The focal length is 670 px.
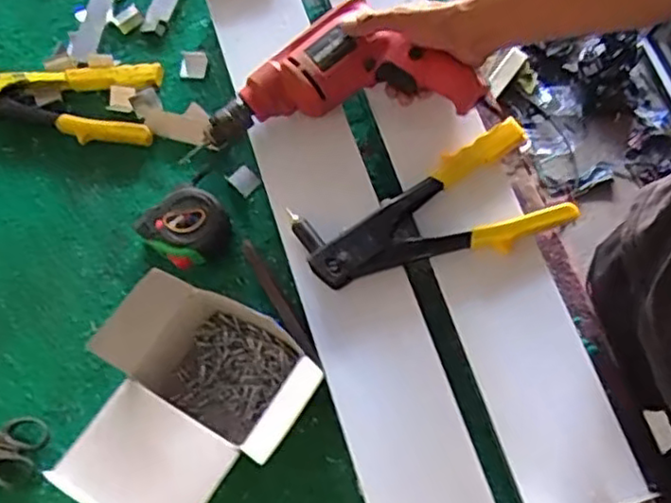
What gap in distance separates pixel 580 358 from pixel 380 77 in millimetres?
334

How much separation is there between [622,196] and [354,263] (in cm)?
101.0

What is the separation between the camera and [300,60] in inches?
25.85

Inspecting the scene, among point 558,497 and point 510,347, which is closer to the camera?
point 558,497

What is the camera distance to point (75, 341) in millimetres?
681

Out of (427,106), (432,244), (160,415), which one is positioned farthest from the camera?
(427,106)

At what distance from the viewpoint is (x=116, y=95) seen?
0.761 metres

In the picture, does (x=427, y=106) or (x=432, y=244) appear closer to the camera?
(x=432, y=244)

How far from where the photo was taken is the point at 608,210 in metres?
1.409

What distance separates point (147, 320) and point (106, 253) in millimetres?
178

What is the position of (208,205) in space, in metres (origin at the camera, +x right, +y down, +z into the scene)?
(-0.128, -0.047, 0.682)

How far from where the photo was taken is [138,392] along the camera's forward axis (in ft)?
1.847

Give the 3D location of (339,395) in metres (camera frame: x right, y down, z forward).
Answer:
(0.004, 0.132, 0.611)

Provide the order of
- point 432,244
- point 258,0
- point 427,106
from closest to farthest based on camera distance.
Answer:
point 432,244 < point 427,106 < point 258,0

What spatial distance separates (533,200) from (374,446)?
0.306 meters

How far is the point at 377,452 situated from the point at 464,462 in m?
0.077

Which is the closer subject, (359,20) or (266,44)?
(359,20)

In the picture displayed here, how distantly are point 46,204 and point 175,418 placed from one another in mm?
320

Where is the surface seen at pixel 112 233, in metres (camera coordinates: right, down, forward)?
(-0.237, -0.020, 0.721)

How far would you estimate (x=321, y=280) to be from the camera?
0.622 m

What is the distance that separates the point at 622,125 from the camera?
1.459m

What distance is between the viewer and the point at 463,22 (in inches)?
24.23

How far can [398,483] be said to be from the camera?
1.922 feet
